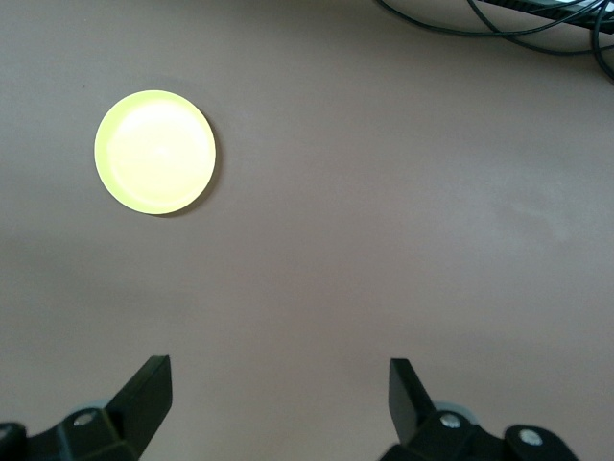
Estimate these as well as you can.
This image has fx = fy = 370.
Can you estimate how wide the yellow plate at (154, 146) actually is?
7.3 in
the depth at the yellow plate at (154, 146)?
22.4 in
